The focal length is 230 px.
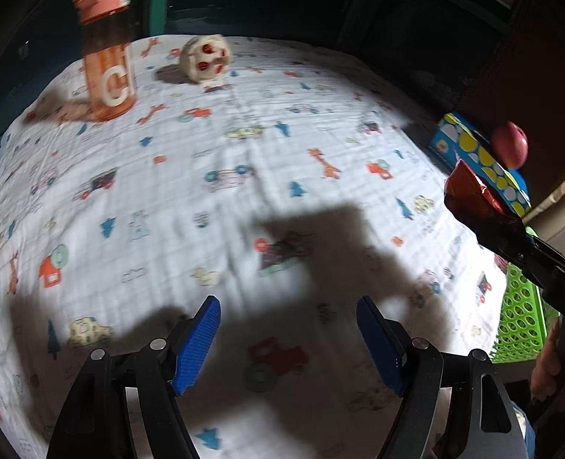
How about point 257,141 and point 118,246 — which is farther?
point 257,141

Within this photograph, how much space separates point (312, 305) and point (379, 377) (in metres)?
0.080

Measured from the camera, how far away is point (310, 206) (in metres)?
0.205

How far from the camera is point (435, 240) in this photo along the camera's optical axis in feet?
0.723

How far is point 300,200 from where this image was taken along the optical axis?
206mm

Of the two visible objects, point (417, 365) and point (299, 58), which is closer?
point (417, 365)

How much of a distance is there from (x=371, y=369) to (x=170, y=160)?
0.847 feet

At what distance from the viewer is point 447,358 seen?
0.196ft

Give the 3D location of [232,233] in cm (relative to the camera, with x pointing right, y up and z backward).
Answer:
(-3.9, -0.3, -17.4)

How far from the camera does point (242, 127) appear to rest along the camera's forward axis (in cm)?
24.8

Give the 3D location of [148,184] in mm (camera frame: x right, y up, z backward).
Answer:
(-125, 43, -183)

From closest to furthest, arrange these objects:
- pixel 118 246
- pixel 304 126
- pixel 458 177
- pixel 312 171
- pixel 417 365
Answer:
pixel 417 365
pixel 458 177
pixel 118 246
pixel 312 171
pixel 304 126

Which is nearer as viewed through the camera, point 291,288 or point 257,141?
point 291,288

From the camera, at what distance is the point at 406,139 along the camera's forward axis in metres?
0.333

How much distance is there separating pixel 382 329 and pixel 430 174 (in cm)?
31.1

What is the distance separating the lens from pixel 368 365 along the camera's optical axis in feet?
0.454

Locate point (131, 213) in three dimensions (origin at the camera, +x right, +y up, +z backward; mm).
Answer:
(-129, 15, -164)

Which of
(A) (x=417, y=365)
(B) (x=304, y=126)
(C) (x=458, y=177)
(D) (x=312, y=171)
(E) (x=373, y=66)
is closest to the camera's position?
(A) (x=417, y=365)

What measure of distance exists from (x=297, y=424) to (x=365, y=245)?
0.157 m

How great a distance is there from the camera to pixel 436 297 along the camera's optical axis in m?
0.180

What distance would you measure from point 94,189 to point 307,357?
9.62 inches

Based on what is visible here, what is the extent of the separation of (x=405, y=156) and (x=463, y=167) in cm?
21.9

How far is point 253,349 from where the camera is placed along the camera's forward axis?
133 millimetres
